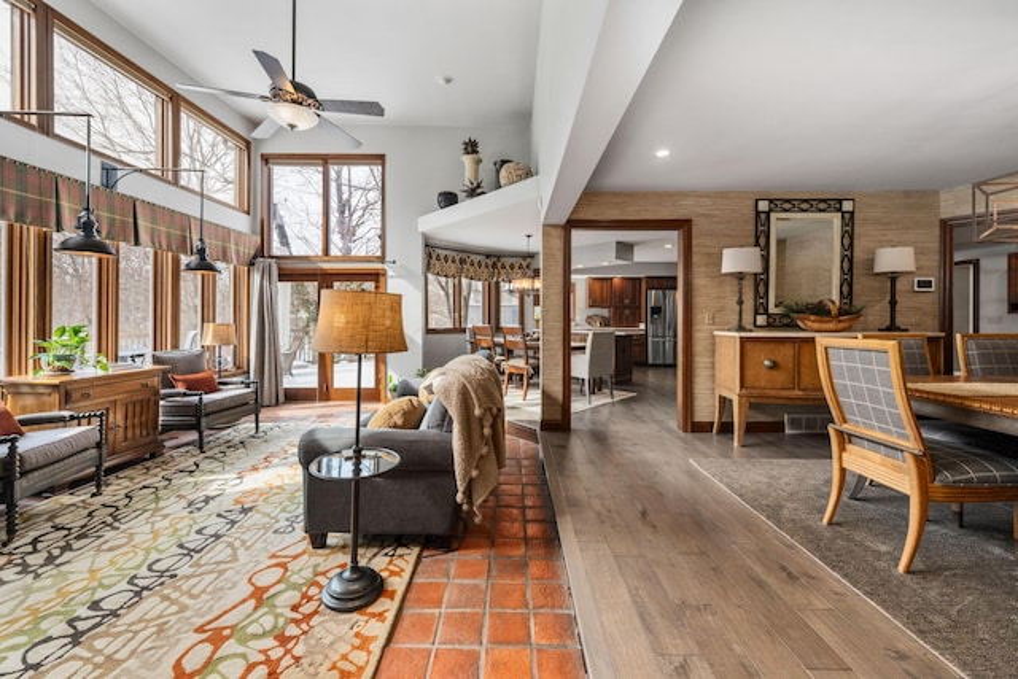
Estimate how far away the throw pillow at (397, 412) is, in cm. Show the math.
Edge pixels: (373, 413), (425, 413)
True size: about 29.6 cm
Size in pixels = 425 - 373 = 52 px
Focal length: about 450 px
Distance = focal length * true size / size in pixels = 450 * 29.6 / 52 = 256.2 cm
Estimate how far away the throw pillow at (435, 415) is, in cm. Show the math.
Edge pixels: (435, 397), (435, 431)
True size: about 17.9 cm
Size in pixels = 431 - 397 = 34 px
Distance = focal length * true size / size in pixels = 450 * 17.9 / 34 = 236.9 cm
